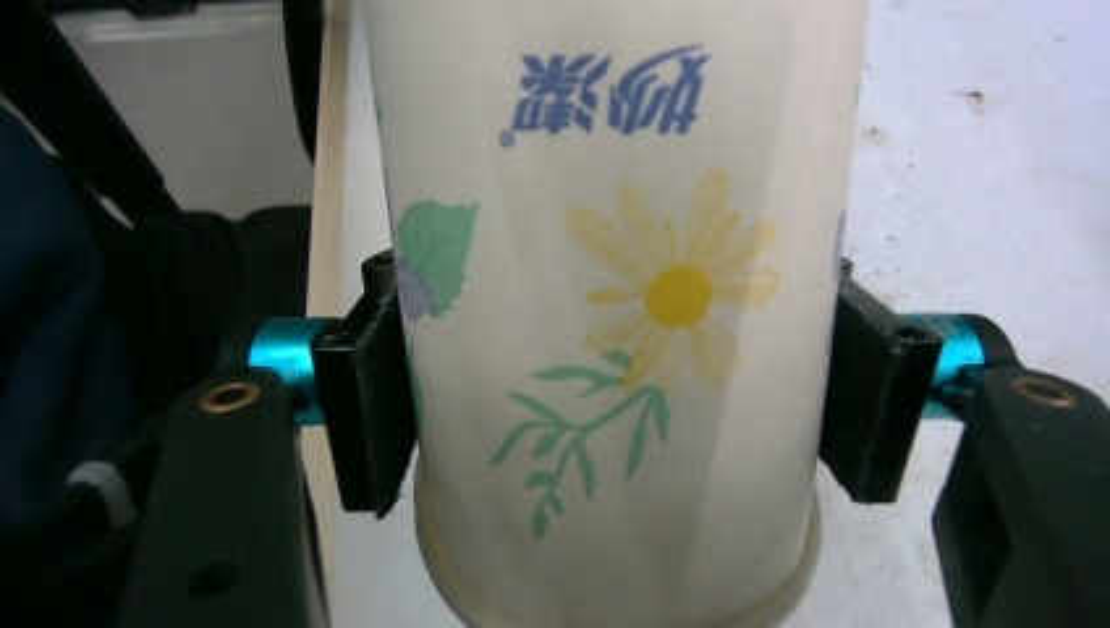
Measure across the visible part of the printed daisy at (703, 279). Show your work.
True span ≈ 2.2 cm
Edge pixels: (588, 297), (774, 269)
Span in the image = √((774 - 588)² + (297 - 269)²) = 188 px
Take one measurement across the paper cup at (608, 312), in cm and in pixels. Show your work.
True span ≈ 5.6 cm
Edge pixels: (404, 312), (831, 312)
Span in the image = 831 - 404 = 427 px
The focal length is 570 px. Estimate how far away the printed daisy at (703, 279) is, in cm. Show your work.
Depth = focal length × true span / span in the image = 570 × 2.2 / 188 = 6.7 cm
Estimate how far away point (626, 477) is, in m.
0.07
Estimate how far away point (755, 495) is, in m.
0.08
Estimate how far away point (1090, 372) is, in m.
0.18
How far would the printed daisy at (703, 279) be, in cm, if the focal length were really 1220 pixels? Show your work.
Depth = focal length × true span / span in the image = 1220 × 2.2 / 188 = 14.3 cm
